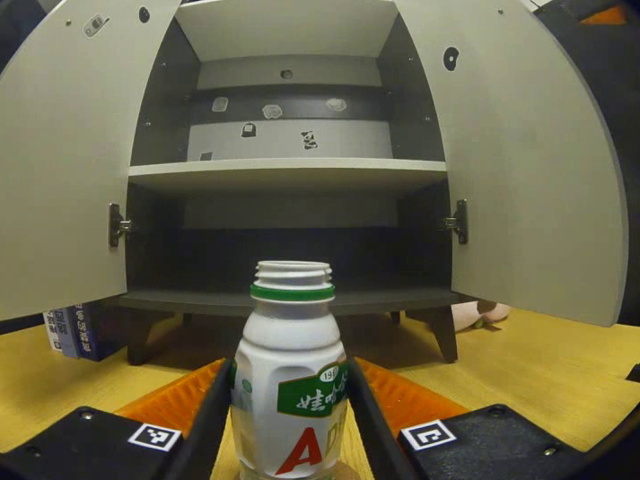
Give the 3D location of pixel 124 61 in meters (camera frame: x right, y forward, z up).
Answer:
(-0.265, 0.253, 0.282)

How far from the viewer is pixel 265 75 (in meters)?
0.606

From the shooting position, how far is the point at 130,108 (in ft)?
0.992

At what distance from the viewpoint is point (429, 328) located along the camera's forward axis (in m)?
0.598

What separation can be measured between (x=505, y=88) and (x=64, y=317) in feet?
2.270

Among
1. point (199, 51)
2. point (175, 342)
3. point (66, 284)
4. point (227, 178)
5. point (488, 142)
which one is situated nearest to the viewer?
point (66, 284)

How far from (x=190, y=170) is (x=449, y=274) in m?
0.403

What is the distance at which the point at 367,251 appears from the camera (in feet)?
2.030

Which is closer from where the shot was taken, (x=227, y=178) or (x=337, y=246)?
(x=227, y=178)

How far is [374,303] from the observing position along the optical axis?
1.233ft

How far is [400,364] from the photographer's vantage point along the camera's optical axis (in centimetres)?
45.1

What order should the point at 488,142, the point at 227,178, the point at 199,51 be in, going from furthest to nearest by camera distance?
1. the point at 199,51
2. the point at 227,178
3. the point at 488,142

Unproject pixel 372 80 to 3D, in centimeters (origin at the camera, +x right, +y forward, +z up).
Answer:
(14.7, 63.0, 46.5)

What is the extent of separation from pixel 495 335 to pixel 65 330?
82.2 centimetres

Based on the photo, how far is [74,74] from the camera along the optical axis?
0.554ft

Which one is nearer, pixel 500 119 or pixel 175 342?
pixel 500 119

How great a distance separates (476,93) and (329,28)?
45.3 centimetres

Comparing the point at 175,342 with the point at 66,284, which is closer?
the point at 66,284

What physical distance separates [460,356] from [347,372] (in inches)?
17.38

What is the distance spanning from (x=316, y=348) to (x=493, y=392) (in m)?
0.389

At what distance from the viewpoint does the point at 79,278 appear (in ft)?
0.764

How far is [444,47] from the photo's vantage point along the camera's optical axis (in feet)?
0.967

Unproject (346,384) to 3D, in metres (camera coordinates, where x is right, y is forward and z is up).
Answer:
(0.014, 0.125, -0.081)
